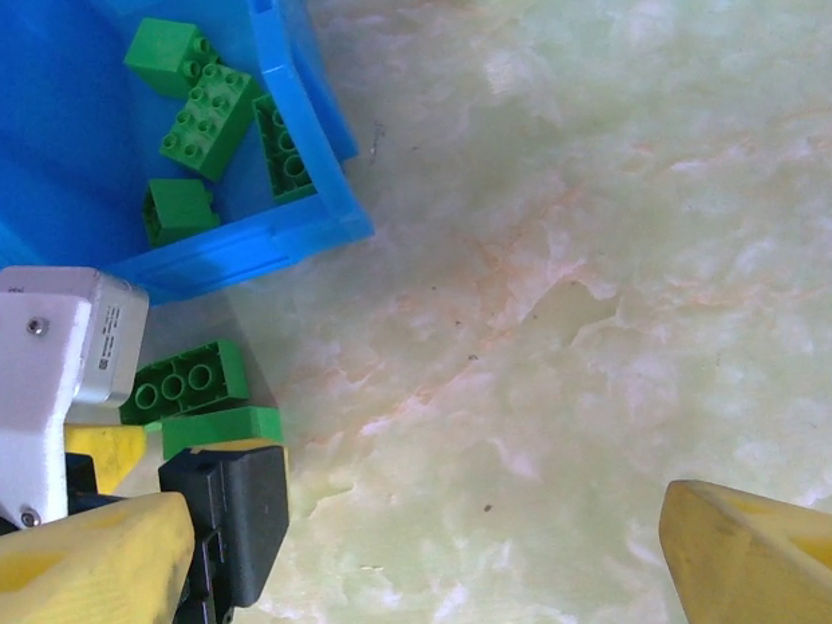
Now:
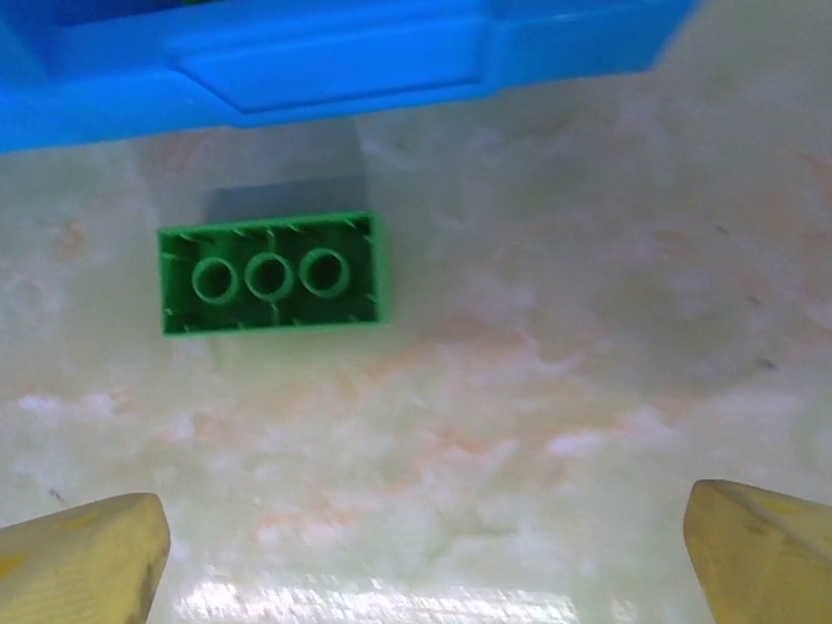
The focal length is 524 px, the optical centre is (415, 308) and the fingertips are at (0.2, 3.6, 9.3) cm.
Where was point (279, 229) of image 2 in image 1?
[177, 360]
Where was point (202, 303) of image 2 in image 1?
[142, 410]
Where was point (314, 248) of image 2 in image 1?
[194, 365]
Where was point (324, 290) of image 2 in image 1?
[202, 386]
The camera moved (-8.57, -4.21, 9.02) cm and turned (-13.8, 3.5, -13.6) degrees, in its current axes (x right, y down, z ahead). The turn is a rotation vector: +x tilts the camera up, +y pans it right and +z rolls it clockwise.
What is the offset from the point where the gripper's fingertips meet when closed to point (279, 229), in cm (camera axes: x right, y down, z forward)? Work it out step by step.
In image 1: (177, 360)
Lens distortion: small
Without the rotation = (177, 360) rotated by (13.8, -3.5, 13.6) degrees = (142, 169)
Shift in x = 142 - 279 = -137 px
Pixels from centre = 142 - 415 = -273 px
Depth = (focal length * move right - pixels from centre * move ahead) / shift = (524 * (-8.57) - (-273) * 9.02) / (-137) = (-4490.68 - (-2462.46)) / (-137) = -2028.22 / (-137) = 14.8 cm
Right of the camera = (x - centre x) * depth / focal length = (279 - 415) * 14.8 / 524 = -3.8 cm
Down from the camera = (y - centre y) * depth / focal length = (229 - 308) * 14.8 / 524 = -2.2 cm
Offset = (right, down, depth) - fingertips = (-3.8, -2.2, 14.8) - (0.2, 3.6, 9.3) = (-4.0, -5.8, 5.5) cm
Would closing now pinch that exact spot? no
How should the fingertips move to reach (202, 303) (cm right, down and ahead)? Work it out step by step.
In image 1: (142, 410)
Lens distortion: small
Without the rotation = (142, 410) rotated by (13.8, -3.5, 13.6) degrees = (99, 212)
Shift in x = 99 - 202 = -103 px
Pixels from centre = 99 - 415 = -316 px
Depth = (focal length * move right - pixels from centre * move ahead) / shift = (524 * (-8.57) - (-316) * 9.02) / (-103) = (-4490.68 - (-2850.32)) / (-103) = -1640.36 / (-103) = 15.9 cm
Right of the camera = (x - centre x) * depth / focal length = (202 - 415) * 15.9 / 524 = -6.5 cm
Down from the camera = (y - centre y) * depth / focal length = (303 - 308) * 15.9 / 524 = -0.2 cm
Offset = (right, down, depth) - fingertips = (-6.5, -0.2, 15.9) - (0.2, 3.6, 9.3) = (-6.7, -3.8, 6.6) cm
Would closing now pinch that exact spot? no
